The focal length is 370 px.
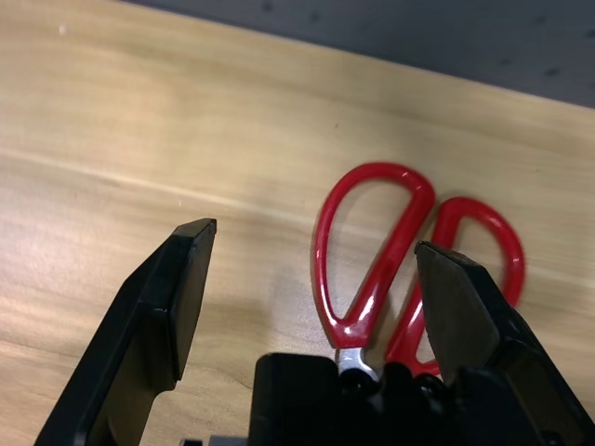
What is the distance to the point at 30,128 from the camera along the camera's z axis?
17.7 centimetres

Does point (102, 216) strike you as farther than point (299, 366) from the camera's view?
Yes

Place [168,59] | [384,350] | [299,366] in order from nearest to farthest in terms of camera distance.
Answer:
[299,366] < [384,350] < [168,59]

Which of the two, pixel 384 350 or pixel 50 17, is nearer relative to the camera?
pixel 384 350

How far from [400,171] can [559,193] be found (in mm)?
74

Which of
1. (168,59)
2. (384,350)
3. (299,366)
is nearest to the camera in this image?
(299,366)

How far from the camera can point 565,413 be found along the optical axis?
0.201ft

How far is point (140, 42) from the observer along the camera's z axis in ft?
0.630

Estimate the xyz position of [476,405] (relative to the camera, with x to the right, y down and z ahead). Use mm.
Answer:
(30, 30, 61)

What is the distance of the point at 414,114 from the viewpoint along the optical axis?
0.587 feet

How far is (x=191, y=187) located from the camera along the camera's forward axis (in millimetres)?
167

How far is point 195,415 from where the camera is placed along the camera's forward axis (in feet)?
0.448

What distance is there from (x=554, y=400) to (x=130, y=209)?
160 mm

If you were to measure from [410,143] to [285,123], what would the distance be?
0.060 m

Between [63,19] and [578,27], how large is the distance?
0.831 feet

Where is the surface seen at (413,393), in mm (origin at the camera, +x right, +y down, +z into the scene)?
(20, 28, 62)

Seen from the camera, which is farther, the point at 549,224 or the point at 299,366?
the point at 549,224

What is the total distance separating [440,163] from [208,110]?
0.114 meters

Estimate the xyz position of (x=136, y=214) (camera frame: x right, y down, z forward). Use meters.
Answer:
(-0.071, -0.005, 0.163)

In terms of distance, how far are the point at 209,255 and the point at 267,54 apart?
0.119 metres

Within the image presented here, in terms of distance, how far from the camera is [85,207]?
164 mm

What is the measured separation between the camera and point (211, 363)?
14.3 centimetres

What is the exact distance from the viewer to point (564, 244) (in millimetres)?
158
